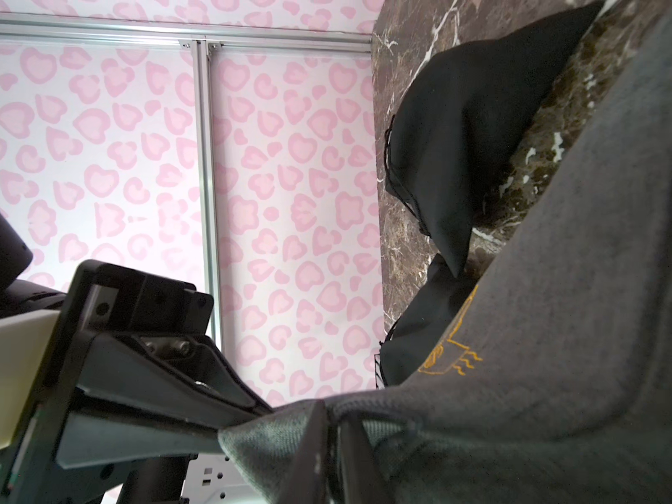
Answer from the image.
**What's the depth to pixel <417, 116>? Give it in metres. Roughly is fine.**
Seen from the camera, pixel <417, 116> lies at a depth of 0.27m.

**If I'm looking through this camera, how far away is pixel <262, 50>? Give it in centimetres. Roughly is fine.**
In this image, the depth of pixel <262, 50> is roughly 67cm.

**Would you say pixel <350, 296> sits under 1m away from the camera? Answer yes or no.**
yes

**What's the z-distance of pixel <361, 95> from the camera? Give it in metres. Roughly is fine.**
Measured from the camera, pixel <361, 95> is 0.72m away.

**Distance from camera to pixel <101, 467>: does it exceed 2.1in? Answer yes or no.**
yes

